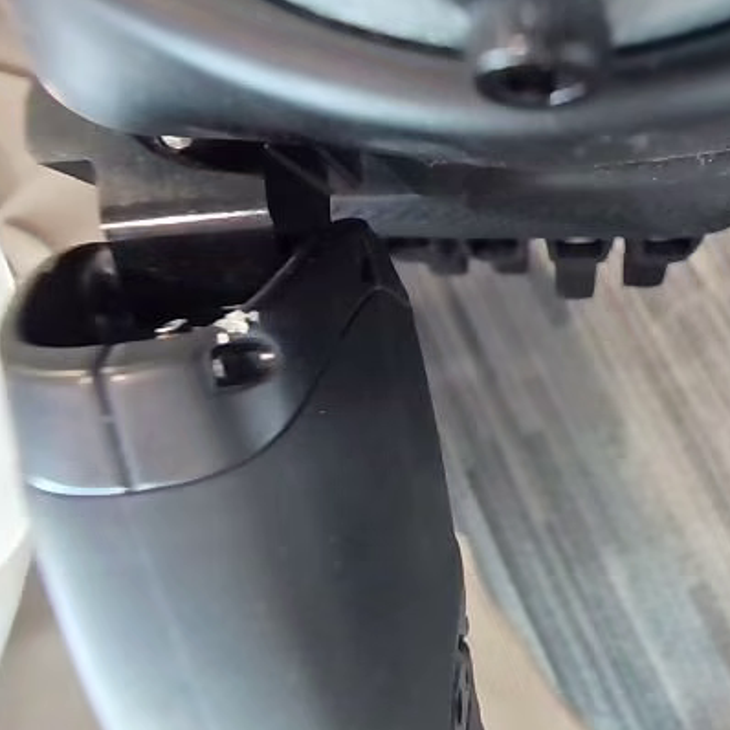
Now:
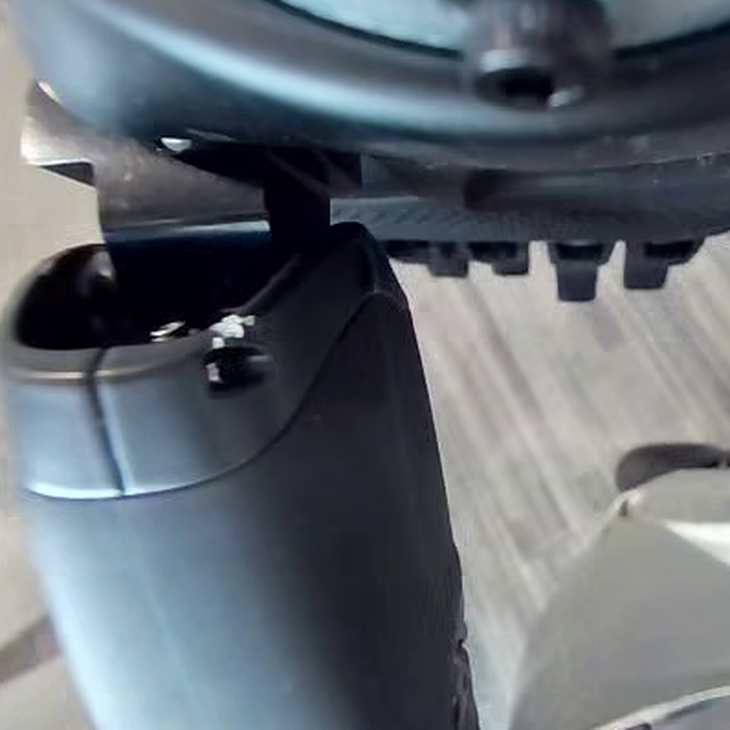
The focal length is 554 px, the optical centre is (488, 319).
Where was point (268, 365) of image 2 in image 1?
on the gripper
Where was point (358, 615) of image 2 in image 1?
on the gripper
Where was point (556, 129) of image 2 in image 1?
on the gripper
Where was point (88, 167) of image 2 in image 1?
on the gripper
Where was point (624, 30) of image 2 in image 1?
moved
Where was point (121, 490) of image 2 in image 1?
moved
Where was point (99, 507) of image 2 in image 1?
moved
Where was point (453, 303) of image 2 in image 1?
hidden
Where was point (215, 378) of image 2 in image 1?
on the gripper
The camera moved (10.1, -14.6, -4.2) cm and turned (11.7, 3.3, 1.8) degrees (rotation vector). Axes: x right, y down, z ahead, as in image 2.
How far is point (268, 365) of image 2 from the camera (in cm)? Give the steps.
Same point in image 1: it moves with the camera, so can't triangulate
Depth ≈ 5.0 cm
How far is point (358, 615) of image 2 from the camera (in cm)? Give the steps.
Same point in image 1: it moves with the camera, so can't triangulate
Depth ≈ 6.2 cm
